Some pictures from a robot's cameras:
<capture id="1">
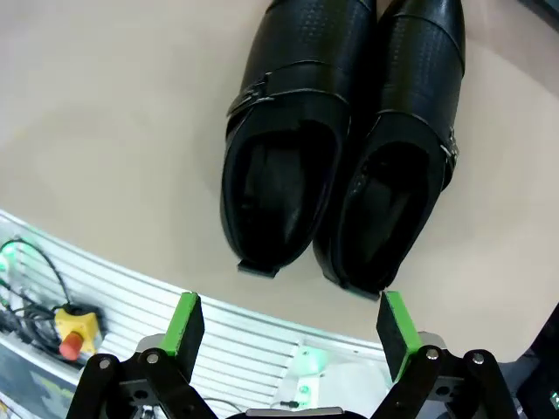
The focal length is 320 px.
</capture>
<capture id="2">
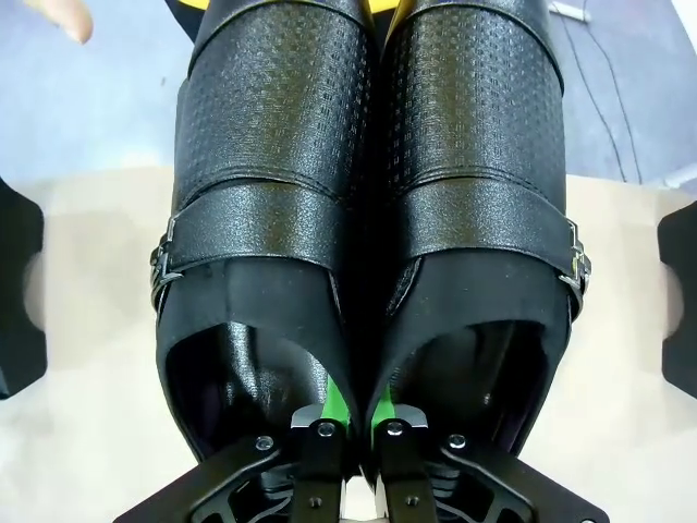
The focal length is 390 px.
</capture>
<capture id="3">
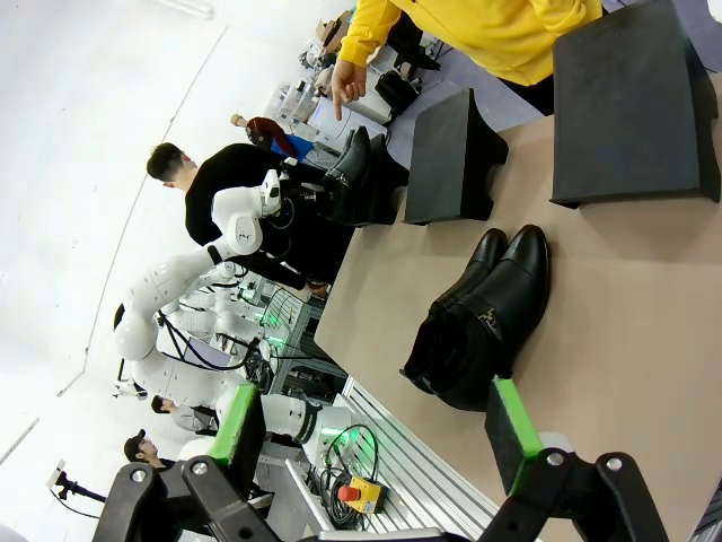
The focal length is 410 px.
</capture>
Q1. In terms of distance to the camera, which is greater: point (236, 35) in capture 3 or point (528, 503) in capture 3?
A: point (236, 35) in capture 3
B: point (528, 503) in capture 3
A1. A

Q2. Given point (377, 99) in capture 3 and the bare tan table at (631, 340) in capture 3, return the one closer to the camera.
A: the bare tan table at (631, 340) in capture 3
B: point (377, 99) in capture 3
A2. A

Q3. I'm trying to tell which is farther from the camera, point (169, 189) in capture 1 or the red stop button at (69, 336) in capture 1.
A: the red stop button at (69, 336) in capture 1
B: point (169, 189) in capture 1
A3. A

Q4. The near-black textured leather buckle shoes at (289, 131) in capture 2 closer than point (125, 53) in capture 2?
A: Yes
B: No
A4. A

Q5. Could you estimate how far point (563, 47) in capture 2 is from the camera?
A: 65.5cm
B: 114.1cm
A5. B

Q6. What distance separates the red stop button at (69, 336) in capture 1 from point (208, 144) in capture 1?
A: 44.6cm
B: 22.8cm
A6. A

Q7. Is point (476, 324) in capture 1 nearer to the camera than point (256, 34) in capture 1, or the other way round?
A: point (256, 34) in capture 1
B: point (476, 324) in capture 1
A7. A

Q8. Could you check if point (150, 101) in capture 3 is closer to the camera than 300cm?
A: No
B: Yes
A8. A

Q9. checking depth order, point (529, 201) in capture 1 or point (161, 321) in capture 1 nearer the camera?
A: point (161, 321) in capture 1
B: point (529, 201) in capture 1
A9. B

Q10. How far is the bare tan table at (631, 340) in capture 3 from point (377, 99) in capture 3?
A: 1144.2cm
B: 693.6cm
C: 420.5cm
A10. C

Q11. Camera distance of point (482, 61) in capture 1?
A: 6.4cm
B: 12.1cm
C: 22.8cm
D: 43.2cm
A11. C

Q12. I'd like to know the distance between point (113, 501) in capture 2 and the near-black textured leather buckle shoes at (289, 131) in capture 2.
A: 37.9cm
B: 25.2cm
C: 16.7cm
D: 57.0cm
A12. A

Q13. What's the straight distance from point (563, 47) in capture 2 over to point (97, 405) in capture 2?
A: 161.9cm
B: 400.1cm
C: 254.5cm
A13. A

